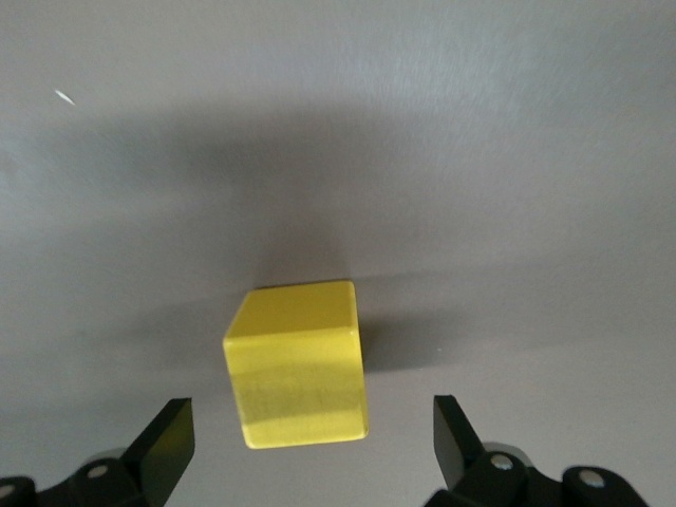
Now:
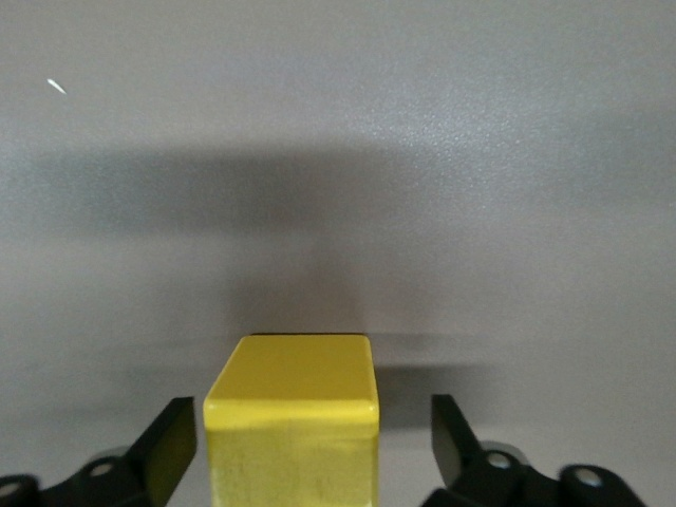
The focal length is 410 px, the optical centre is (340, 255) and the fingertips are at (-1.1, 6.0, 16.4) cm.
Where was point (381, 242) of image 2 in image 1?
[361, 196]
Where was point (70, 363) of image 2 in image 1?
[110, 327]
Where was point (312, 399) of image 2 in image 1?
[306, 331]
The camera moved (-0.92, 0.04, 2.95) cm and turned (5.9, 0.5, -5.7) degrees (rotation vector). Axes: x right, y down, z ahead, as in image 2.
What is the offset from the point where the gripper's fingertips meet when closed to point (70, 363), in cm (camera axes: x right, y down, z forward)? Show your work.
In image 1: (110, 327)
Lens distortion: small
Without the rotation = (110, 327) rotated by (-5.9, -0.5, 5.7) degrees = (92, 348)
Disparity in x = 92 - 70 = 22 px
Pixels from centre = 92 - 340 = -248 px
Depth = (focal length * move right - pixels from centre * move ahead) / disparity = (410 * (-0.92) - (-248) * 2.95) / 22 = (-377.2 - (-731.6)) / 22 = 354.4 / 22 = 16.1 cm
Right of the camera ~ -10.8 cm
Down from the camera ~ 4.3 cm
Offset = (right, down, depth) - fingertips = (-10.8, 4.3, 16.1) - (-1.1, 6.0, 16.4) = (-9.7, -1.7, -0.3) cm
Between the fingers? no
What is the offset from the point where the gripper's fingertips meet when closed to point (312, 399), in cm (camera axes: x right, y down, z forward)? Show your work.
In image 1: (306, 331)
Lens distortion: small
Without the rotation = (306, 331) rotated by (-5.9, -0.5, 5.7) degrees = (292, 372)
Disparity in y = 372 - 399 = -27 px
Pixels from centre = 372 - 255 = 117 px
Depth = (focal length * move down - pixels from centre * move ahead) / disparity = (410 * 0.04 - 117 * 2.95) / (-27) = (16.4 - 345.15) / (-27) = -328.75 / (-27) = 12.2 cm
Right of the camera = (x - centre x) * depth / focal length = (312 - 340) * 12.2 / 410 = -0.8 cm
Down from the camera = (y - centre y) * depth / focal length = (399 - 255) * 12.2 / 410 = 4.3 cm
Offset = (right, down, depth) - fingertips = (-0.8, 4.3, 12.2) - (-1.1, 6.0, 16.4) = (0.3, -1.7, -4.2) cm
Between the fingers? no
